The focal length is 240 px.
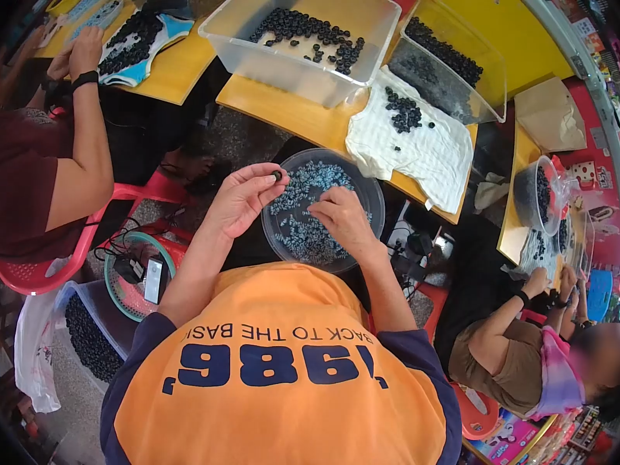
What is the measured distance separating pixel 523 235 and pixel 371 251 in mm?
561

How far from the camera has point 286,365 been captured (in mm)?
206

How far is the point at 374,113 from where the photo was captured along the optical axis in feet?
1.457

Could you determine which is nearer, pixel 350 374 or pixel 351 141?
pixel 350 374

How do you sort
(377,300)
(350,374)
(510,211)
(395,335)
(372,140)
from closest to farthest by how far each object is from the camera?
(350,374) < (395,335) < (377,300) < (372,140) < (510,211)

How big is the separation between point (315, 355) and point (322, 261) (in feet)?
0.830

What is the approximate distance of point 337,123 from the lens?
43.3 cm

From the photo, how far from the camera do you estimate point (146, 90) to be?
1.054 ft

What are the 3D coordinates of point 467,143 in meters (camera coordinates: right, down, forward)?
(0.391, -0.224, 0.472)

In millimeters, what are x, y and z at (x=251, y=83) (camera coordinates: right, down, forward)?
(-120, -296, 402)

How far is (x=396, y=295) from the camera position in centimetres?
39.4

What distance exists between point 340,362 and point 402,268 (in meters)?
0.645

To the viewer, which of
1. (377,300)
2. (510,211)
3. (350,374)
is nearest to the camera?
(350,374)

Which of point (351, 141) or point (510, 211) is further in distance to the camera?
point (510, 211)

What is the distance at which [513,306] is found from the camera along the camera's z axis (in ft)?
1.526

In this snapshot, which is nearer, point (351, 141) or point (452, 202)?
point (351, 141)

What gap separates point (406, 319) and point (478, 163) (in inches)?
47.73

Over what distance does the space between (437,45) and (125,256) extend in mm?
1066

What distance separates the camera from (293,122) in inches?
16.63

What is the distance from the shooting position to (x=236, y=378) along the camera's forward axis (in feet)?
0.595

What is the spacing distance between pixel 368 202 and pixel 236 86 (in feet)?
1.203

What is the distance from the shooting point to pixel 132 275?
1.694ft

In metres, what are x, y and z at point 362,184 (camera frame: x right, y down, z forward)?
(0.107, -0.100, 0.479)
